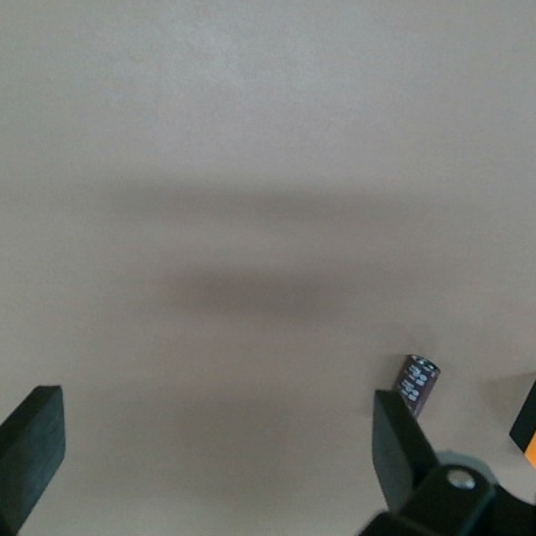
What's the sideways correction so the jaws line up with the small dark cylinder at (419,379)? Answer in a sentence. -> The arm's lateral step to align the jaws with the small dark cylinder at (419,379) is 0.162 m to the right.
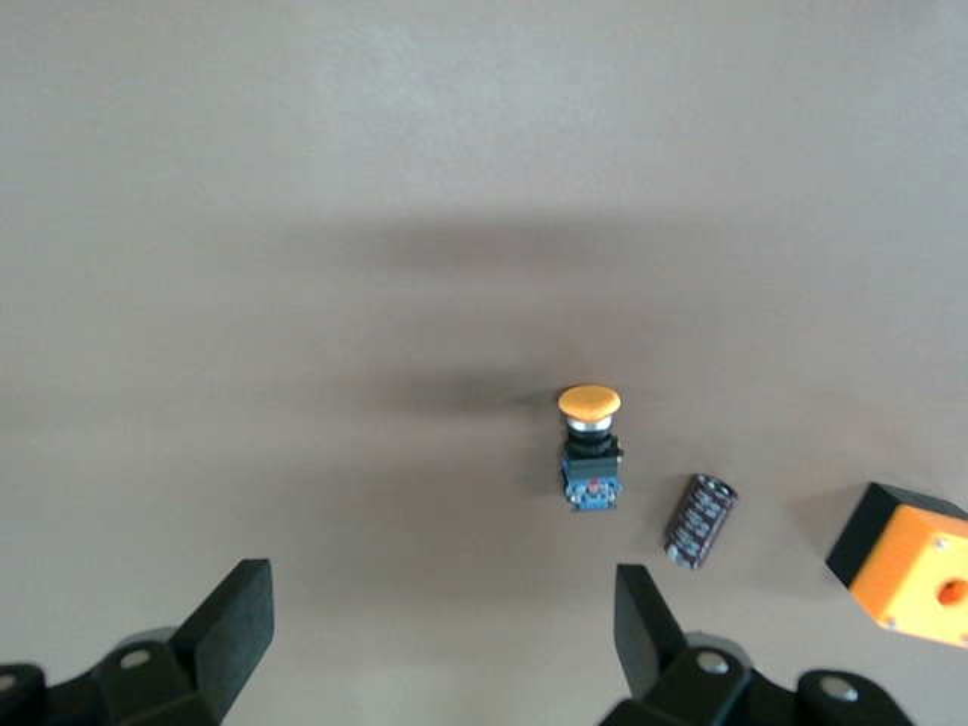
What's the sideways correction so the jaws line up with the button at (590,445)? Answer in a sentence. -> The arm's lateral step to align the jaws with the button at (590,445) is 0.079 m to the right.
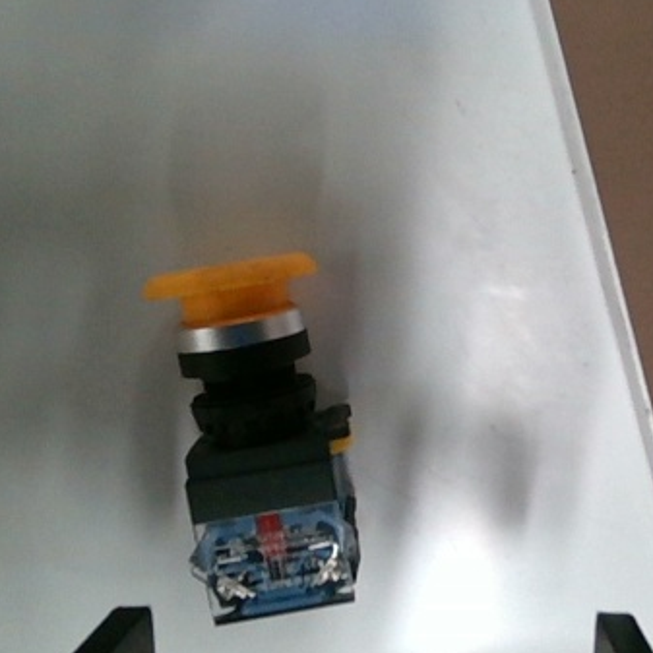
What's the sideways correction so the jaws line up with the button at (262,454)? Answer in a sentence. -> The arm's lateral step to align the jaws with the button at (262,454) is 0.028 m to the left.
